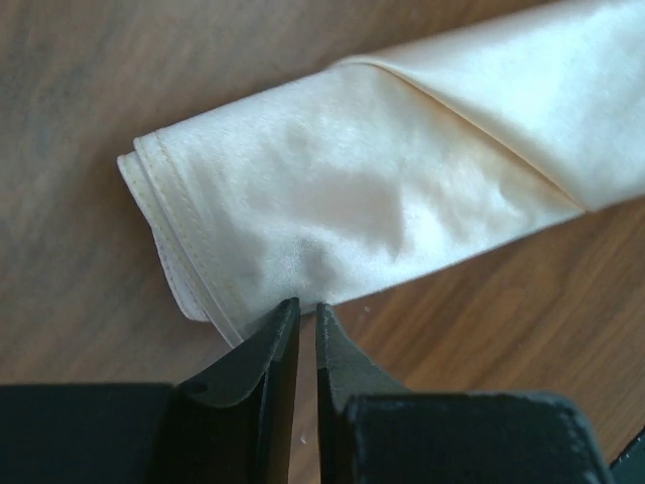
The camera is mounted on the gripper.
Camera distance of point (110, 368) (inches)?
5.6 inches
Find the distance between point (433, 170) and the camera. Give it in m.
0.144 meters
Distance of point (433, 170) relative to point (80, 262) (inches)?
4.9 inches
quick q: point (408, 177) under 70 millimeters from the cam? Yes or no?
no
